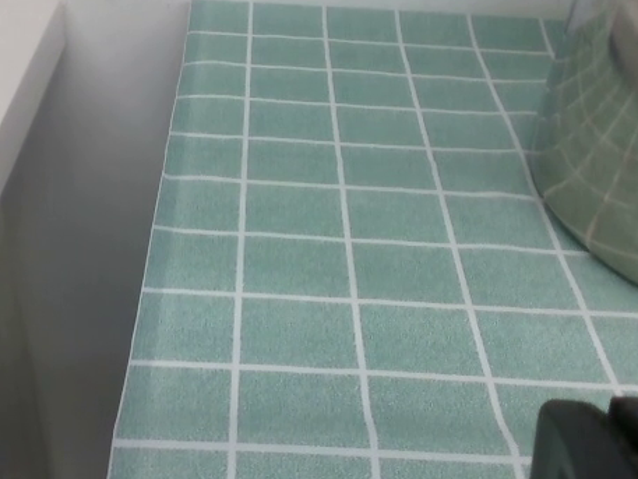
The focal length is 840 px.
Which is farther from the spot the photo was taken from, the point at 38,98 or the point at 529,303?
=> The point at 38,98
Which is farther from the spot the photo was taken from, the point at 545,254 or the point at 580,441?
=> The point at 545,254
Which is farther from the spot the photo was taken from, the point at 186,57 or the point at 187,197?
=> The point at 186,57
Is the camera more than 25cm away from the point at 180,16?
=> Yes
